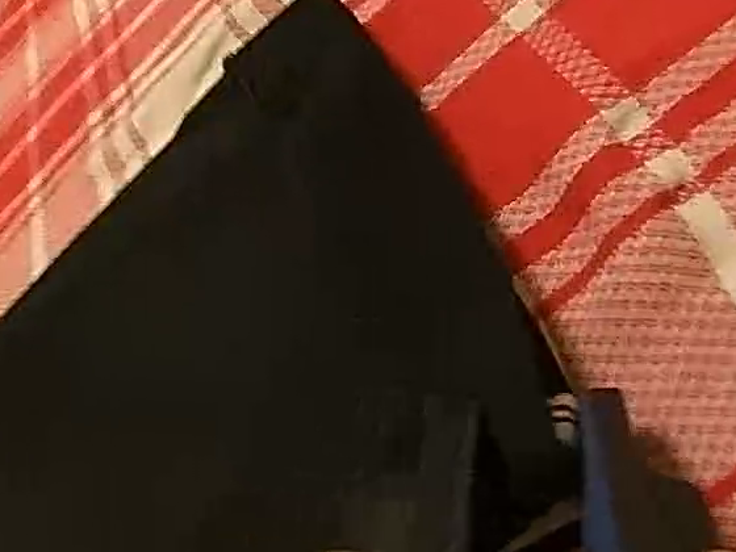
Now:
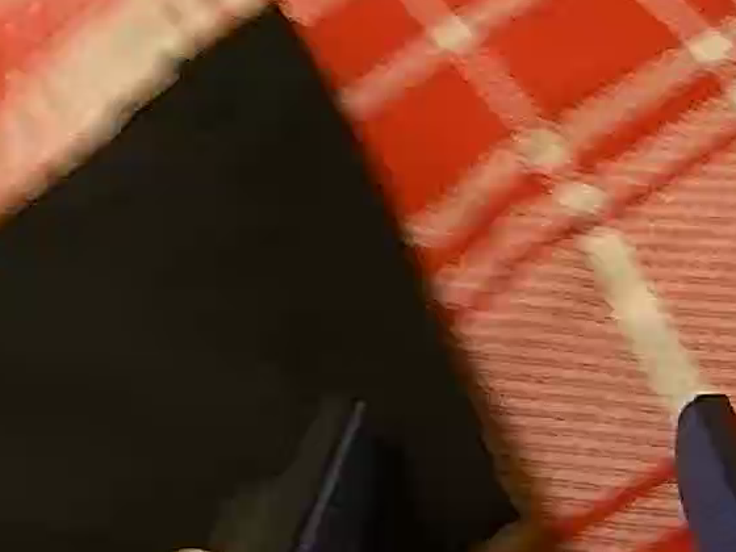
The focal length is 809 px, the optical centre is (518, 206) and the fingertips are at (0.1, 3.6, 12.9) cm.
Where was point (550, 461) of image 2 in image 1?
[670, 438]
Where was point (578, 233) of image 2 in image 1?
[675, 202]
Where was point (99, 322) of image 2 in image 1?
[199, 342]
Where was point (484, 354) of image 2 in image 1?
[588, 337]
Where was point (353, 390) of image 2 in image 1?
[458, 389]
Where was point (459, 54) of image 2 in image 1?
[532, 34]
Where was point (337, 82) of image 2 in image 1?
[411, 81]
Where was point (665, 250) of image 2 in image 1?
out of view
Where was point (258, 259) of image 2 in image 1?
[349, 264]
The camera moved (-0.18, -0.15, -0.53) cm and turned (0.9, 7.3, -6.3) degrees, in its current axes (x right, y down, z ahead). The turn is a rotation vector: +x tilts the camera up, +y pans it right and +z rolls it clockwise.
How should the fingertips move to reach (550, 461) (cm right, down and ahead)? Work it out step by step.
Match in image 1: (670, 438)
Lens distortion: too large to triangulate
Depth: about 13.4 cm
Right of the camera: about 0.5 cm
Down from the camera: about 4.4 cm
From the fingertips = (right, down, depth) - fingertips = (0.5, 4.4, 13.4) - (0.1, 3.6, 12.9) = (0.4, 0.8, 0.5) cm
Between the fingers? yes
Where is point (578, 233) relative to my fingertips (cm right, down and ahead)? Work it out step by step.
Match in image 1: (675, 202)
Lens distortion: small
Without the rotation = (675, 202) rotated by (-0.9, -7.3, 6.3) degrees = (569, 226)
Disparity in x = 569 - 578 = -9 px, too small to triangulate
Depth: about 15.3 cm
Right of the camera = (x - centre x) * depth / focal length = (578 - 518) * 15.3 / 809 = 1.1 cm
Down from the camera = (y - centre y) * depth / focal length = (233 - 206) * 15.3 / 809 = 0.5 cm
From the fingertips = (right, down, depth) - fingertips = (1.1, 0.5, 15.3) - (0.1, 3.6, 12.9) = (1.0, -3.1, 2.4) cm
Between the fingers? no
